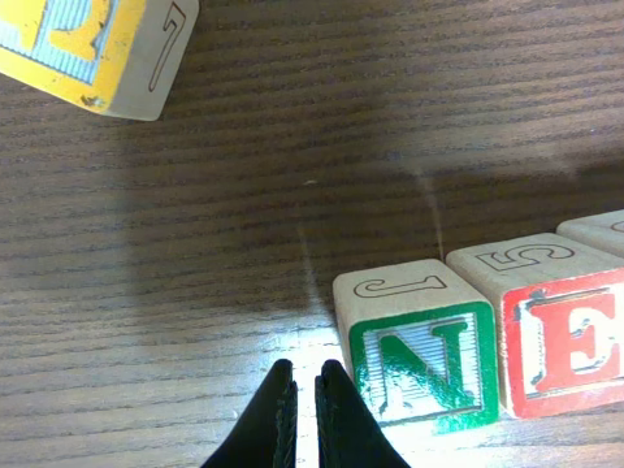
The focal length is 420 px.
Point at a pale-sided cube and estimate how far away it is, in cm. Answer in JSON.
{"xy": [414, 313], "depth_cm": 7.9}
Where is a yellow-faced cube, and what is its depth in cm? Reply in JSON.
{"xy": [94, 51], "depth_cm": 6.9}
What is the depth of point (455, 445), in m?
0.125
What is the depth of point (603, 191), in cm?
10.9
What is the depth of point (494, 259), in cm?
9.8
